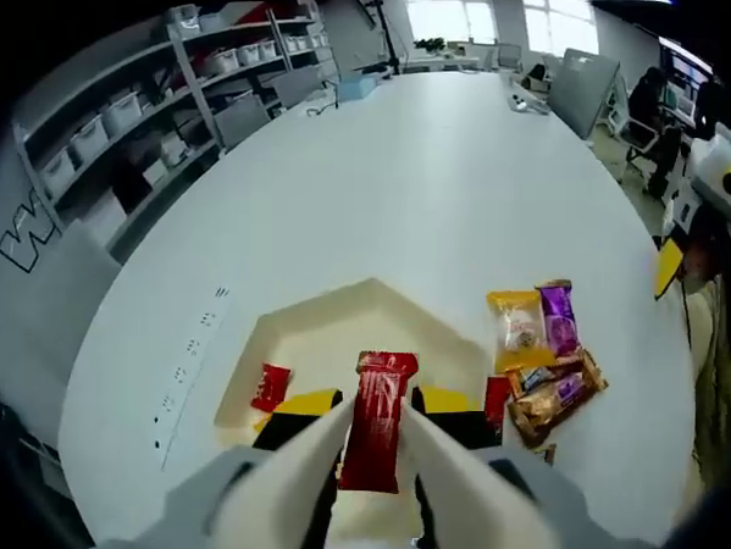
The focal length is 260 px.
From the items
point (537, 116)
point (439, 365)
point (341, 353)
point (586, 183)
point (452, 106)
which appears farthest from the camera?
point (452, 106)

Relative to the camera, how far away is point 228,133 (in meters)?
1.701

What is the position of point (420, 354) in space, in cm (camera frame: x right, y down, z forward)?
(4.2, 6.2, 19.0)

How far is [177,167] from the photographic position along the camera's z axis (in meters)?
1.469

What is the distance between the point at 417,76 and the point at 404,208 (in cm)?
132.6

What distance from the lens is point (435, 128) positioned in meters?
0.485

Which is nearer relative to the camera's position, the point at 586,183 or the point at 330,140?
the point at 586,183

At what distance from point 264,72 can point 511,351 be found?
11.913ft

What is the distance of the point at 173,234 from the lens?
492mm

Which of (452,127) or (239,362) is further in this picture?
(452,127)

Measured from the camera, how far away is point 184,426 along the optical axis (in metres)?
0.190

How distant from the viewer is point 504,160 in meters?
0.351

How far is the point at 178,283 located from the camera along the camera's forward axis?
353 mm

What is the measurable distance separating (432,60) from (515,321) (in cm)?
311.7

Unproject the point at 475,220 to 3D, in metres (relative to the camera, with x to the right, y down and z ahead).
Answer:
(0.129, -0.064, 0.279)

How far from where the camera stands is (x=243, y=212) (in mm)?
436

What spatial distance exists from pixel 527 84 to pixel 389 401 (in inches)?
209.22

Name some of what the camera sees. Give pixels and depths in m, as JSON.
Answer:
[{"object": "long red snack packet", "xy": [378, 419], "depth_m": 0.118}, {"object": "broad white table", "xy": [428, 189], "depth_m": 0.336}, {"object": "beige container", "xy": [344, 317], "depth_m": 0.223}, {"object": "smaller red packet", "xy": [271, 387], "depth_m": 0.189}, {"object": "orange-yellow packet", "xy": [519, 328], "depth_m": 0.170}]
